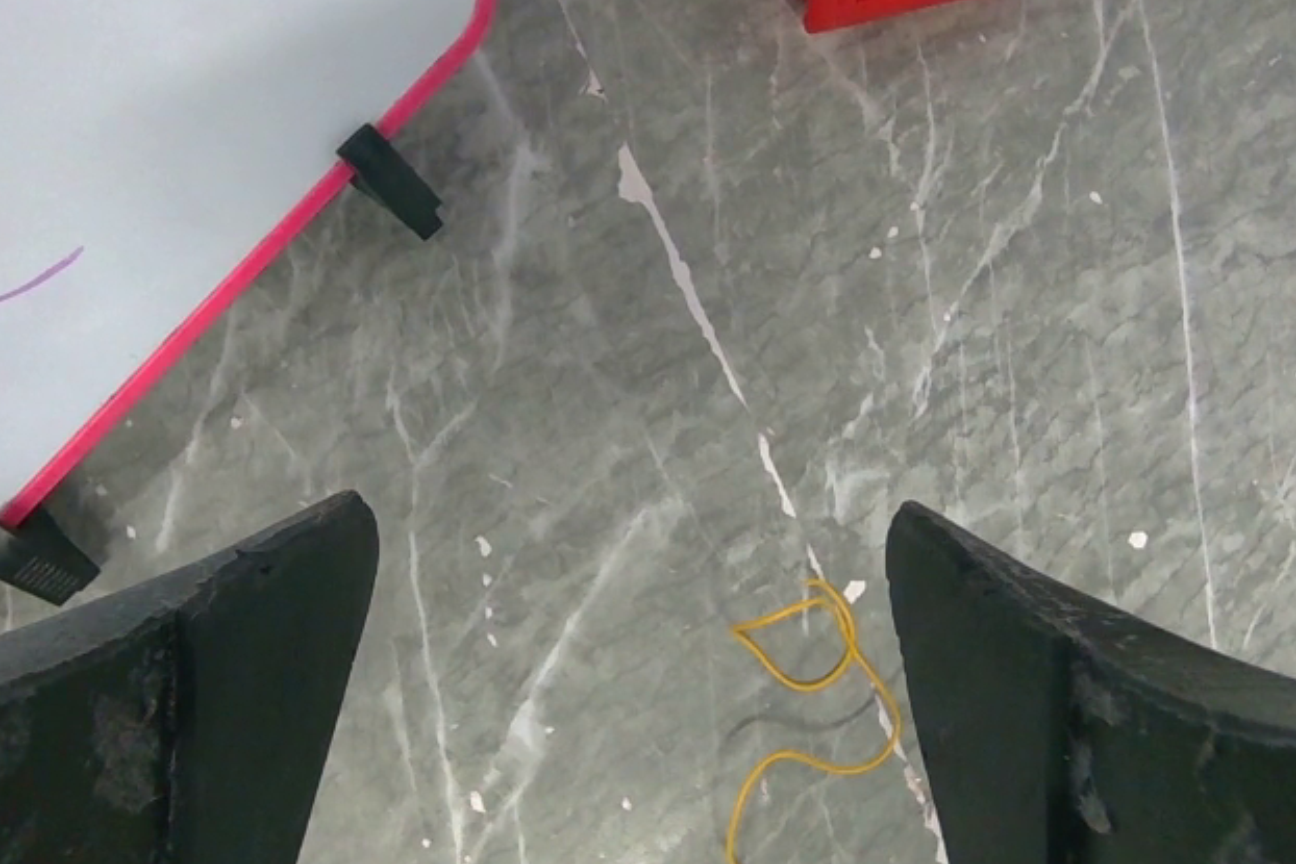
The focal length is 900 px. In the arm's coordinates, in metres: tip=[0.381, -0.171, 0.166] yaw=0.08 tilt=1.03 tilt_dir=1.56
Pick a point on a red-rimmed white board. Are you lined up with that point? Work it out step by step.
Red-rimmed white board: pixel (32, 111)
Spot straight below the gripper: (577, 517)
Error right in the picture ≈ -0.141 m
Error up in the picture ≈ 0.097 m
Picture right, in the arm's axes = (cos(yaw), sin(yaw)) = (cos(0.08), sin(0.08)) = (0.997, 0.080)
Picture up, in the arm's axes = (-sin(yaw), cos(yaw)) = (-0.080, 0.997)
Move = error right × picture right + error up × picture up = -0.141 × (0.997, 0.080) + 0.097 × (-0.080, 0.997) = (-0.148, 0.085) m
Target = tip + move = (0.381, -0.171) + (-0.148, 0.085) = (0.233, -0.086) m
Length of the move = √((-0.148)² + 0.085²) = 0.171 m
Lined up (within 0.02 m)? 0.171 ≥ 0.02, so no
